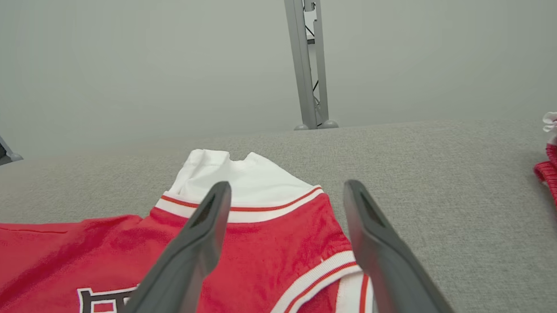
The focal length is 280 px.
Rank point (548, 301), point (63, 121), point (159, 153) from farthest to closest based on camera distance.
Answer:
point (63, 121)
point (159, 153)
point (548, 301)

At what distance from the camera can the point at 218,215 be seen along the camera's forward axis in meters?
0.089

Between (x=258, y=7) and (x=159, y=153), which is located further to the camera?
(x=258, y=7)

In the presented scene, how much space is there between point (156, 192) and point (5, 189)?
299 mm

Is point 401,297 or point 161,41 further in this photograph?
point 161,41

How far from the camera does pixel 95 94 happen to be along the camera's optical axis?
765 millimetres

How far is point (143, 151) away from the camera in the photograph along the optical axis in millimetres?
439

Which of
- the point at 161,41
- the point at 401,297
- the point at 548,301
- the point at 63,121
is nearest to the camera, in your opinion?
the point at 401,297

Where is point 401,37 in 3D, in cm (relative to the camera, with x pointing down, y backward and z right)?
(-25.0, -58.3, 25.5)

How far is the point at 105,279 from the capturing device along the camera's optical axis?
211 mm

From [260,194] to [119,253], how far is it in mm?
126

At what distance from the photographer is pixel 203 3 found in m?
0.607

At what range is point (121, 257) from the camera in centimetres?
22.7

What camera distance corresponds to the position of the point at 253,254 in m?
0.209

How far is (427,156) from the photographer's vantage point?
29.1 centimetres

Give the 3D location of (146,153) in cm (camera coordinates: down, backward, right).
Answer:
(-0.5, -42.7, -20.1)

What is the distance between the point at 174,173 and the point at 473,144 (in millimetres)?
345

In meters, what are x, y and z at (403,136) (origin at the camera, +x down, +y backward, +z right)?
(-0.024, -0.343, 0.153)

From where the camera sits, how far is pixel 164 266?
2.76 inches

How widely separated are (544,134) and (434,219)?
0.652 feet

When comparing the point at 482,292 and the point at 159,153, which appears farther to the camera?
the point at 159,153

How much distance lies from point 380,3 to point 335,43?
113 mm

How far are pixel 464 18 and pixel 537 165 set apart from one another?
448mm
